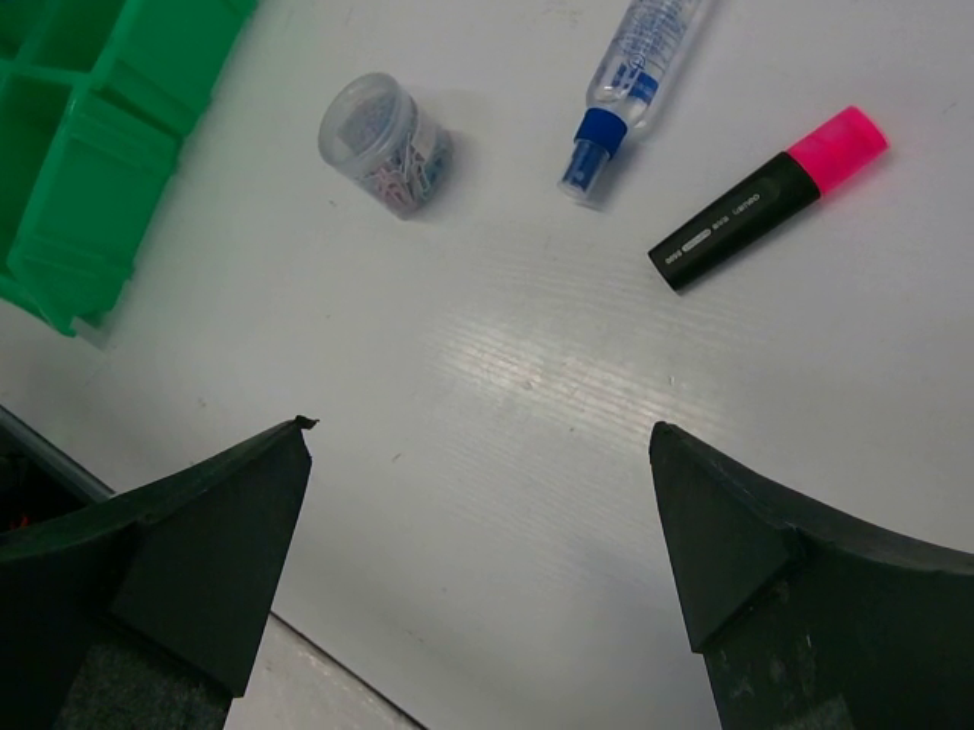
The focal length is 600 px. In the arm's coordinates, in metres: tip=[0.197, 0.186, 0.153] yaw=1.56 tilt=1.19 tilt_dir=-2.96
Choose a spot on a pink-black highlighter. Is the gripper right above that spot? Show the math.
Pink-black highlighter: at (846, 143)
Spot straight below the gripper: (626, 479)
Gap right in the picture: about 0.106 m
Gap up in the picture: about 0.134 m
Picture right, in the arm's axes = (cos(yaw), sin(yaw)) = (cos(1.56), sin(1.56)) = (0.011, 1.000)
Picture up, in the arm's axes = (-sin(yaw), cos(yaw)) = (-1.000, 0.011)
Move = gap right * picture right + gap up * picture up = 0.106 * (0.011, 1.000) + 0.134 * (-1.000, 0.011) = (-0.133, 0.107) m
New position = tip + move = (0.197, 0.186) + (-0.133, 0.107) = (0.064, 0.293) m
Length of the move = sqrt((-0.133)^2 + 0.107^2) = 0.171 m
Lined up (within 0.02 m)? 0.171 >= 0.02, so no
